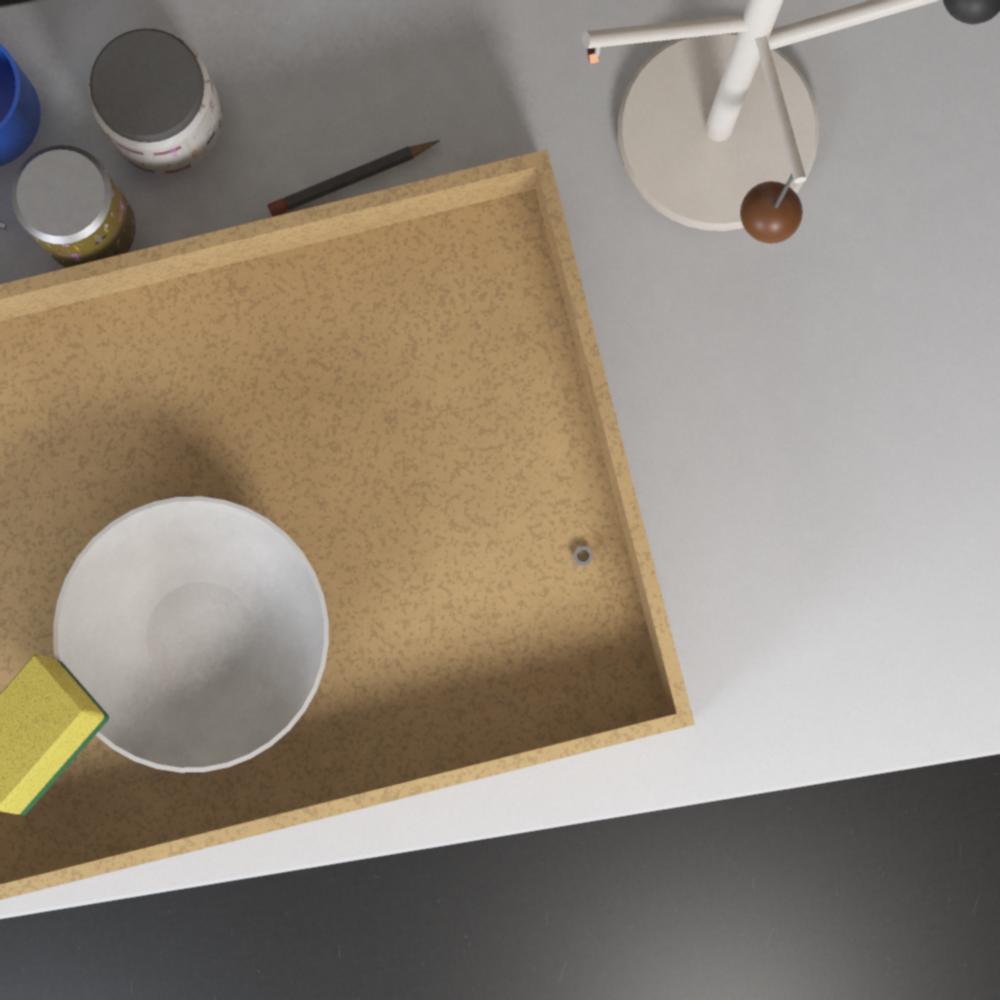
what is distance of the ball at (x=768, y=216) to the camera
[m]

1.64 m.

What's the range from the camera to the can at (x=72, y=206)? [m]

1.71 m.

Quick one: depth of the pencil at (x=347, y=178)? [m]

1.82 m.

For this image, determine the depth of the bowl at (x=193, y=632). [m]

1.80 m.

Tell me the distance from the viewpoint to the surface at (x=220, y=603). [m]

1.80 m.

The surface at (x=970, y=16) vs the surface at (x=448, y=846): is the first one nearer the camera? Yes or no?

Yes.

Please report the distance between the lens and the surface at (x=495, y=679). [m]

1.80 m.

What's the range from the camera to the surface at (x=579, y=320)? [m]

1.75 m.

